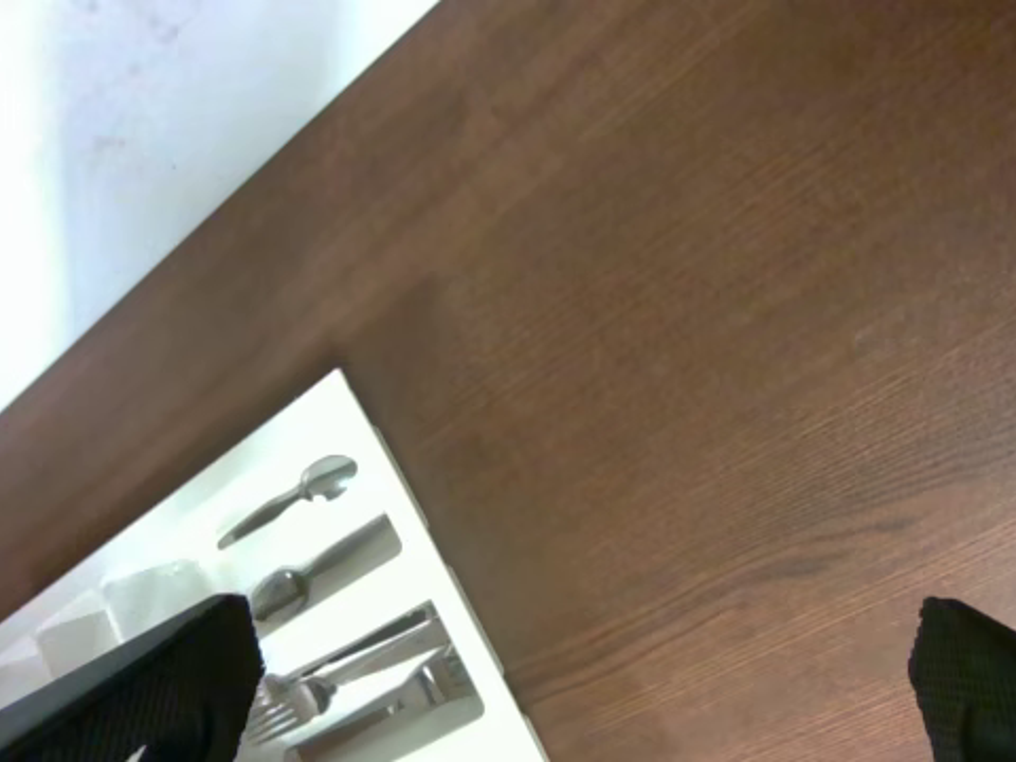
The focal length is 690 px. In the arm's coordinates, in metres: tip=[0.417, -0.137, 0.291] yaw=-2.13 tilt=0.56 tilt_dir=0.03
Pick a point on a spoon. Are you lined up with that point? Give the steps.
Spoon: at (322, 483)
Going straight down, the gripper lands at: (758, 457)
Offset right in the image ~ -0.286 m
Offset up in the image ~ -0.028 m
Image right, in the arm's axes = (cos(yaw), sin(yaw)) = (cos(-2.13), sin(-2.13)) = (-0.531, -0.848)
Image up, in the arm's axes = (-sin(yaw), cos(yaw)) = (0.848, -0.531)
Move = offset right * image right + offset up * image up = -0.286 * (-0.531, -0.848) + (-0.028) * (0.848, -0.531) = (0.128, 0.257) m
New position = tip + move = (0.417, -0.137) + (0.128, 0.257) = (0.545, 0.120) m
Distance to move = sqrt(0.128**2 + 0.257**2) = 0.287 m
Lined up (within 0.02 m)? 0.287 >= 0.02, so no
